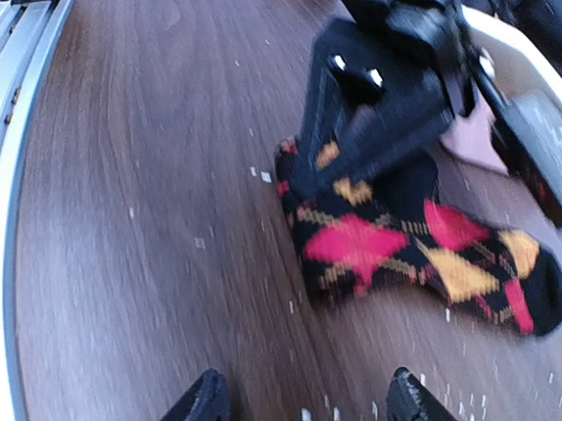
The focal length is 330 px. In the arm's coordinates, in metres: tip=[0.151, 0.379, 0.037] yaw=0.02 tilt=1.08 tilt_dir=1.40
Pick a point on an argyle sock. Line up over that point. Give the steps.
Argyle sock: at (444, 259)
Going straight down, the gripper lands at: (281, 393)
Error right in the picture ≈ 0.088 m
Error up in the picture ≈ 0.066 m
Picture right, in the arm's axes = (cos(yaw), sin(yaw)) = (cos(0.02), sin(0.02)) = (1.000, 0.020)
Picture up, in the arm's axes = (-sin(yaw), cos(yaw)) = (-0.020, 1.000)
Move = error right × picture right + error up × picture up = 0.088 × (1.000, 0.020) + 0.066 × (-0.020, 1.000) = (0.087, 0.068) m
Target = tip + move = (0.151, 0.379) + (0.087, 0.068) = (0.238, 0.447) m
Distance to move = √(0.087² + 0.068²) = 0.110 m
Lined up before moving (within 0.02 m)? 0.110 ≥ 0.02, so no
